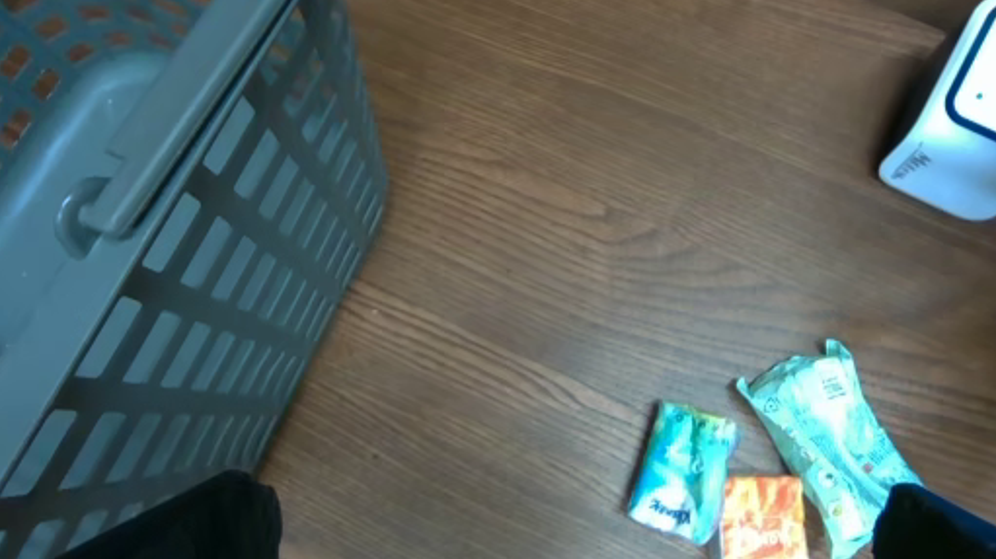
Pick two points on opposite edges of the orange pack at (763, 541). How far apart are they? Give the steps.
Real span ≈ 5.1 cm
Edges: (720, 546), (805, 537)
Apparent span = √((805 − 720)² + (546 − 537)²) = 85 px
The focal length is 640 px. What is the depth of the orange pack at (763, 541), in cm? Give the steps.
Depth = focal length × real span / apparent span = 640 × 5.1 / 85 = 38.4 cm
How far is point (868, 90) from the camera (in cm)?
48.7
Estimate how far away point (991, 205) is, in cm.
43.5
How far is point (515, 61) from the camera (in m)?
0.479
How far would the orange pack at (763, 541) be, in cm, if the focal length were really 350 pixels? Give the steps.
Depth = focal length × real span / apparent span = 350 × 5.1 / 85 = 21.0 cm
